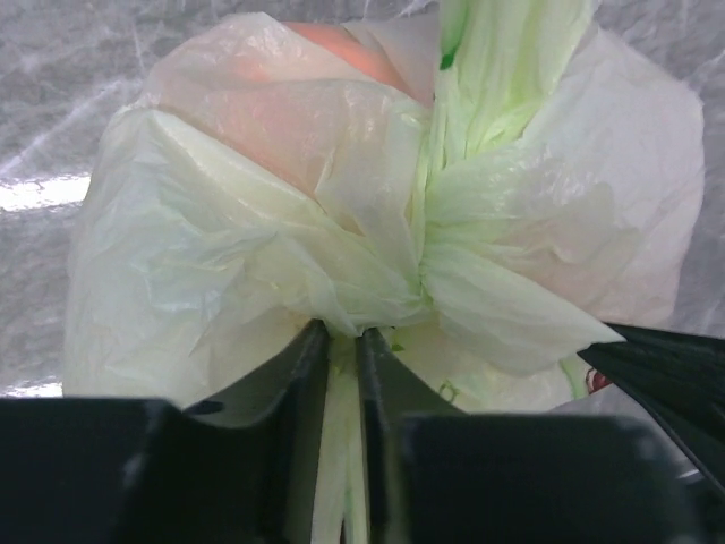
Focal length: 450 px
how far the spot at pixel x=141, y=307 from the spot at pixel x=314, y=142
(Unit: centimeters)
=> 7.6 cm
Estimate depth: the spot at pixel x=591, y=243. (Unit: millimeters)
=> 148 mm
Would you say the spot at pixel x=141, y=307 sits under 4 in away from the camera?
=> no
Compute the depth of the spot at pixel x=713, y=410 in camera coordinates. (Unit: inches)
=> 4.9 in
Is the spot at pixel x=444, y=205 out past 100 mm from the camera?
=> yes
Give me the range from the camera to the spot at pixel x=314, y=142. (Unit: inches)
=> 5.5 in
